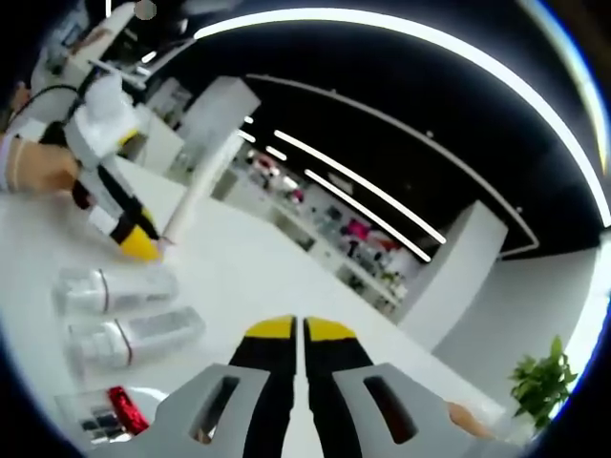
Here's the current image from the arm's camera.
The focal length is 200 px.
1. Is the spot at (x=179, y=95) more than 700 cm from where the picture was taken? Yes or no?
No.
2. Next: the spot at (x=296, y=138) or the spot at (x=225, y=113), which is closer to the camera? Tell me briefly.
The spot at (x=225, y=113) is in front.
3. depth check: the spot at (x=148, y=179) beyond the spot at (x=275, y=351)? Yes or no?
Yes.
4. What's the spatial distance between the spot at (x=275, y=351) and the spot at (x=148, y=179)? Tell me briefly.
About 51 cm.
5. What depth would a depth sensor at the camera report for the spot at (x=278, y=303)? Tell me briefly.
Looks like 35 cm.
6. how far away is the spot at (x=232, y=176) from the camera in this shot
Tell me briefly.
It's about 325 cm away.
7. Between the spot at (x=179, y=95) and the spot at (x=296, y=138), how far is it? Tell me briefly.
The distance is about 322 cm.
